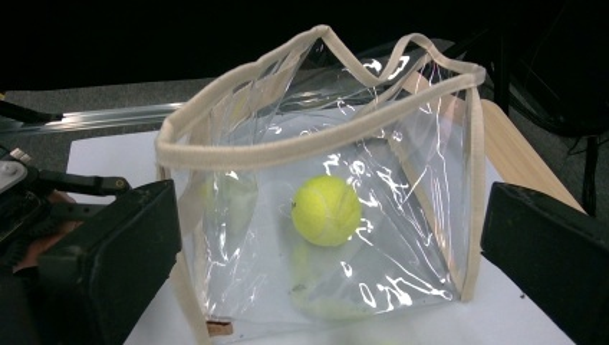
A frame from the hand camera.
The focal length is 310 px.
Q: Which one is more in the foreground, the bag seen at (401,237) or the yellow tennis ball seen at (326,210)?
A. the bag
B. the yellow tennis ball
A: B
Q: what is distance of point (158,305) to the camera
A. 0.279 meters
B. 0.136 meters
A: A
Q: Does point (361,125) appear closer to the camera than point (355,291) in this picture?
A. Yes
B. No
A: A
